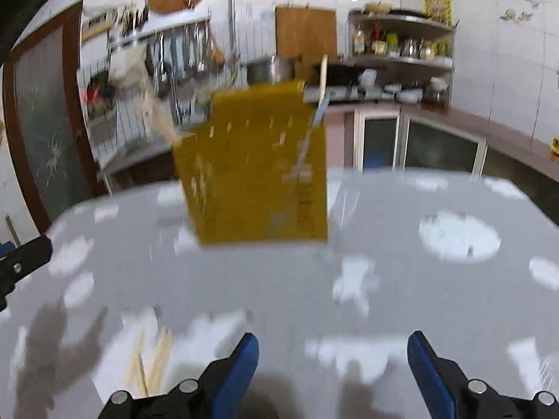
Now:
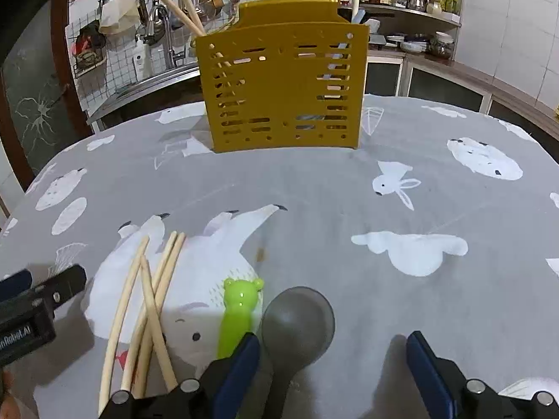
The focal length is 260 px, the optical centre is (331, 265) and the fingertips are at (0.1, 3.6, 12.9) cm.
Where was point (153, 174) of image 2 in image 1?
[149, 263]
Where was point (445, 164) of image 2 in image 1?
[411, 257]
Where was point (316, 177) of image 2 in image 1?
[284, 282]
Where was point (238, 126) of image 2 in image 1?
[217, 224]
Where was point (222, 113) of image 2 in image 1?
[202, 212]
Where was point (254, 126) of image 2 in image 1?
[231, 225]
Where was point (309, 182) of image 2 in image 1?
[277, 289]
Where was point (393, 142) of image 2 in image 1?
[364, 230]
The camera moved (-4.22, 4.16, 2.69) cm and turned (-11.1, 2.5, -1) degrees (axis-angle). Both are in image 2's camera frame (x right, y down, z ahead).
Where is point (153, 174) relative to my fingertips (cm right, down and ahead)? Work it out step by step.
Same point in image 1: (149, 263)
Lens distortion: too large to triangulate
Depth by eye ≈ 21.2 cm
Right of the camera ≈ -18.6 cm
Down from the camera ≈ -9.5 cm
Offset = (right, down, depth) − fingertips = (-18.6, -9.5, 21.2) − (0.1, 3.6, 12.9) = (-18.7, -13.1, 8.3) cm
Is that point where the fingertips would close? no
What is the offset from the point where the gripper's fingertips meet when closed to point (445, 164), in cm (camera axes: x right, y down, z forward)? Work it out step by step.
Same point in image 1: (411, 257)
Lens distortion: too large to triangulate
Depth by eye ≈ 23.3 cm
Right of the camera ≈ 11.6 cm
Down from the camera ≈ -10.3 cm
Offset = (right, down, depth) − fingertips = (11.6, -10.3, 23.3) − (0.1, 3.6, 12.9) = (11.5, -13.9, 10.4) cm
Is that point where the fingertips would close? no
